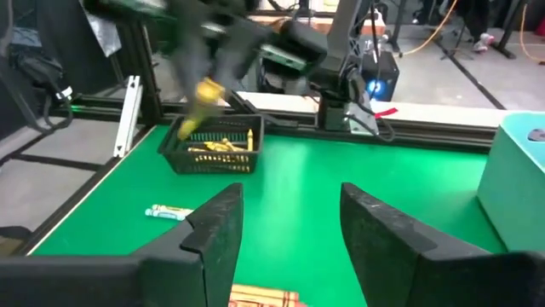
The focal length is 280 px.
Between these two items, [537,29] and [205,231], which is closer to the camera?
[205,231]

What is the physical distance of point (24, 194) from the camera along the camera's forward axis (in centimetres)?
168.8

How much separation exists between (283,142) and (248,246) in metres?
0.23

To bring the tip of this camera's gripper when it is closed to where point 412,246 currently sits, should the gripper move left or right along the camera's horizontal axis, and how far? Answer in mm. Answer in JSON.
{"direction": "right", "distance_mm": 22}

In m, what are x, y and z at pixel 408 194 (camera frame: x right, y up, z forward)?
(0.203, -0.062, 0.404)

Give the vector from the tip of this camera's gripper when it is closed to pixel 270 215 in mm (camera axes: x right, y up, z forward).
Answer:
(-10, -68, 267)

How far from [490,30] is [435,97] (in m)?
2.18

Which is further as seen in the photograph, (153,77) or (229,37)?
(153,77)

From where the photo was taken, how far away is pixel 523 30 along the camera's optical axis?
374.4 centimetres

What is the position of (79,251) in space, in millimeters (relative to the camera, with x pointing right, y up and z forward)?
(-231, -121, 332)

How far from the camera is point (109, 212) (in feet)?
1.25

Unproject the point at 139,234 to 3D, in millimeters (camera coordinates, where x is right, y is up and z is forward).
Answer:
(-167, -105, 352)

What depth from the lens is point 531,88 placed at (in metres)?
2.65

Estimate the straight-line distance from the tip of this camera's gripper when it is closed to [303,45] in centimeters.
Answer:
15.9

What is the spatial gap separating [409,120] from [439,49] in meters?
3.97

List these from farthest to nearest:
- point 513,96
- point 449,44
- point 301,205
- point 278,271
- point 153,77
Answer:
point 449,44, point 513,96, point 153,77, point 301,205, point 278,271

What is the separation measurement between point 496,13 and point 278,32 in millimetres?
4738

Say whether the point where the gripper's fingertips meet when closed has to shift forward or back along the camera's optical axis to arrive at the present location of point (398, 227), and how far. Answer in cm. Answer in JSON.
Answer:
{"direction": "back", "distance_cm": 3.8}

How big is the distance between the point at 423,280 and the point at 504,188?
36.3 cm

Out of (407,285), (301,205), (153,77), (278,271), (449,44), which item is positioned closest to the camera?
(407,285)

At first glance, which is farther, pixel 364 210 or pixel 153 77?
pixel 153 77

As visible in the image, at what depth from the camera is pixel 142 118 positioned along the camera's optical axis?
0.56m

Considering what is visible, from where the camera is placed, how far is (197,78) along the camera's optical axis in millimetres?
180

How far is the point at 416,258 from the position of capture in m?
0.06

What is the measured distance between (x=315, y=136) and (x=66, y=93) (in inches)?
21.94

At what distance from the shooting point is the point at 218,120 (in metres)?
0.50

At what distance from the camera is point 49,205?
5.282 feet
